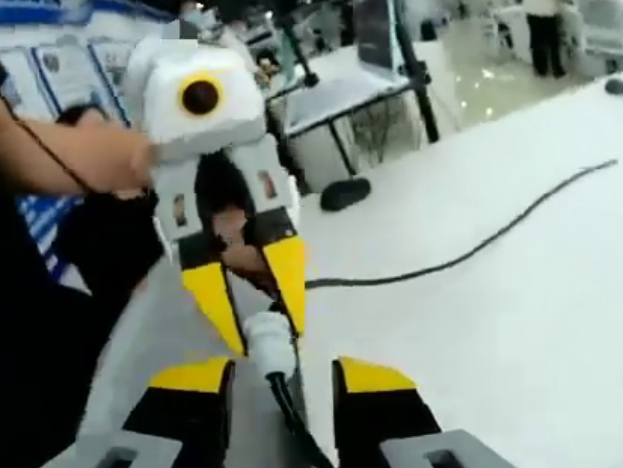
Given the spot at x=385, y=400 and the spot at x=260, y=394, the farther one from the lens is the spot at x=260, y=394.
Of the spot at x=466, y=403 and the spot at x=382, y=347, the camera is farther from the spot at x=382, y=347.
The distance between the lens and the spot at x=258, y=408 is 30.1 cm.
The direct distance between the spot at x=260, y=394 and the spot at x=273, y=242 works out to 22.5 cm.
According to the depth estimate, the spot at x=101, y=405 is 19.9 cm from the camera.
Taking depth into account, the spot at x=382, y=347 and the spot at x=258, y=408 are 14.4 cm apart.
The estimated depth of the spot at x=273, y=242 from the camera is 17.4 cm.
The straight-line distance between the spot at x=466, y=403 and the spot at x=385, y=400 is 21.9 cm.
